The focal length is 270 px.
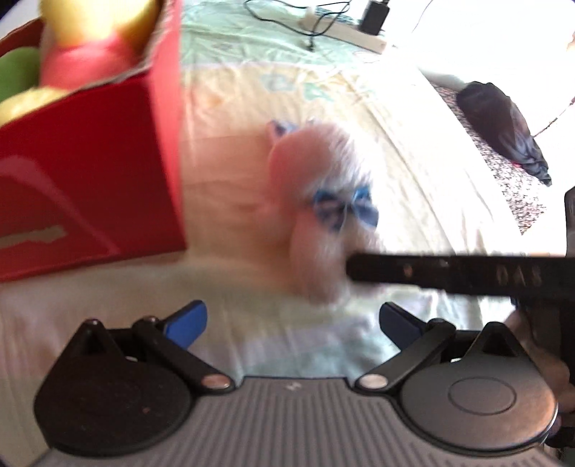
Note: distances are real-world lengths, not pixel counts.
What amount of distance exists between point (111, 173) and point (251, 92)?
8.19 inches

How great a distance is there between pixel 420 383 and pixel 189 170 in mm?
200

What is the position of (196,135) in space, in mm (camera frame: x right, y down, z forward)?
(-86, -90, 208)

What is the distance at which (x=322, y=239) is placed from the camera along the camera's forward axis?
0.477 feet

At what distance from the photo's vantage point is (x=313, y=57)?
31.8 cm

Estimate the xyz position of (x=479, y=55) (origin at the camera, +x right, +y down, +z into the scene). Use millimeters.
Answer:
(610, -607, 554)

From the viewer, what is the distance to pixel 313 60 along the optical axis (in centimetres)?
31.3

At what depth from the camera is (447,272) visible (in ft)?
0.341

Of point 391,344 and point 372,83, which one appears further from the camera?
point 372,83

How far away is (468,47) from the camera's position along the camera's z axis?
533 mm

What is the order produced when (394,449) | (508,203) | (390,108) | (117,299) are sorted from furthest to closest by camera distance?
(508,203)
(390,108)
(117,299)
(394,449)

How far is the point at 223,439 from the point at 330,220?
12.3 centimetres

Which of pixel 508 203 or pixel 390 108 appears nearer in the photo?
pixel 390 108

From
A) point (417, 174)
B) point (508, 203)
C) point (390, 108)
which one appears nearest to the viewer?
point (417, 174)

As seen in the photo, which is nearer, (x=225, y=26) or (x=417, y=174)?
(x=417, y=174)

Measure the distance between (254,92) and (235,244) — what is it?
0.178 metres

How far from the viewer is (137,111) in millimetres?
69

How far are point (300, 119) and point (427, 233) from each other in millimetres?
165

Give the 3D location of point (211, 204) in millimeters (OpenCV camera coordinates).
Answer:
(-60, -25, 185)

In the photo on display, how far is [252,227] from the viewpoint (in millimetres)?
185

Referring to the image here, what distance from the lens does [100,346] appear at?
69 mm

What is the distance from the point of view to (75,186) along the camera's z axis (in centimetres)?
8.4

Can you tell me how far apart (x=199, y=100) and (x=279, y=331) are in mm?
226
